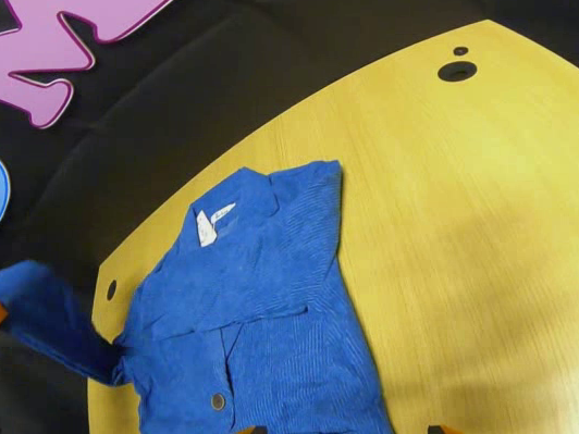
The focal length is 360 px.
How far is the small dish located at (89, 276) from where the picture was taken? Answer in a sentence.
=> I don't see the small dish anywhere in the frame.
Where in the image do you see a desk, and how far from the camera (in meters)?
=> (554, 253), 0.216 meters
